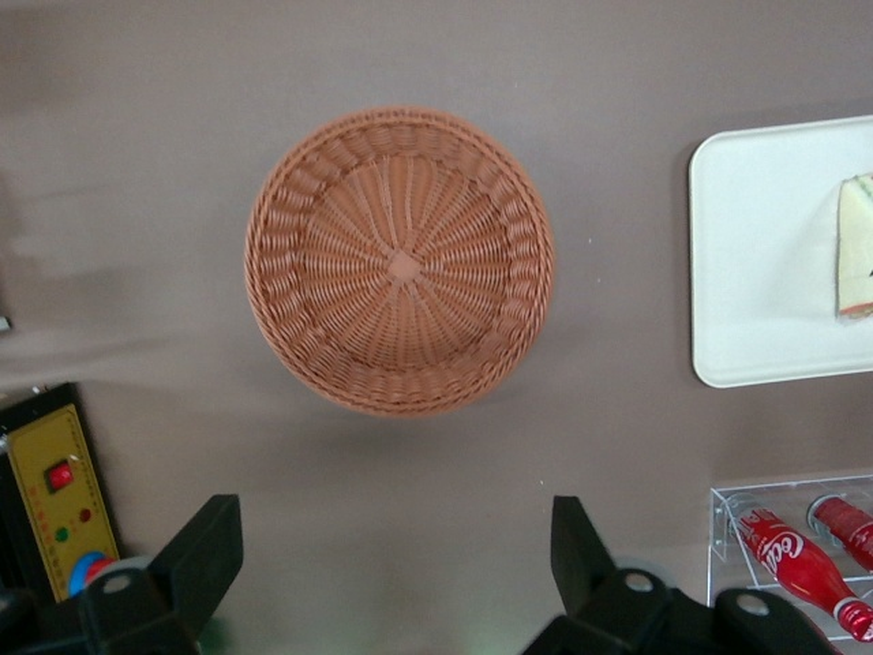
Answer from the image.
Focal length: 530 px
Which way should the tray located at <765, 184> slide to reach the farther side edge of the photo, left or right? left
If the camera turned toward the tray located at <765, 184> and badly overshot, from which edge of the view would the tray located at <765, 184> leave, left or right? left
